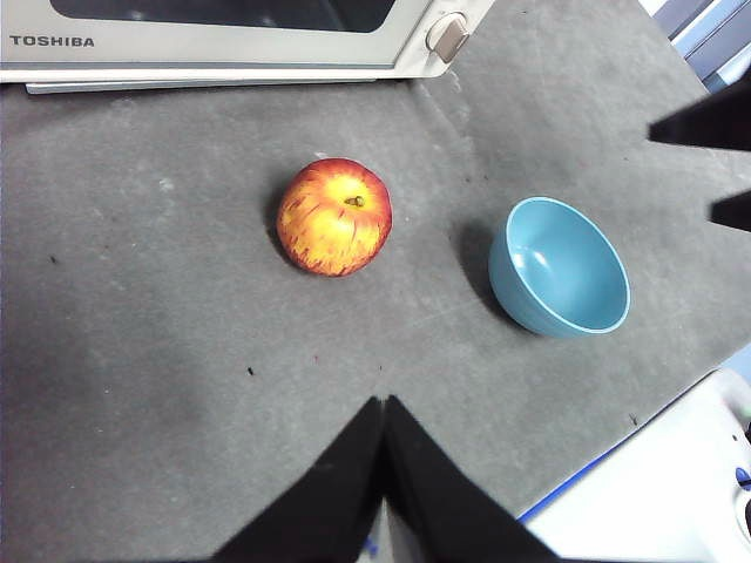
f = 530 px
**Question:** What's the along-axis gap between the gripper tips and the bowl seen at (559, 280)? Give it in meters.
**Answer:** 0.338m.

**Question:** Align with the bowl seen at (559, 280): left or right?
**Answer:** Right.

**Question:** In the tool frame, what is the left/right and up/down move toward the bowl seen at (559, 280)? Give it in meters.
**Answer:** Right 0.154m, then down 0.093m.

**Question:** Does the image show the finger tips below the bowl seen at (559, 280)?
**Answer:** Yes.

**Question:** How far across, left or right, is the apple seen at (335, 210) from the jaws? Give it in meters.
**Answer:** Left 0.031m.

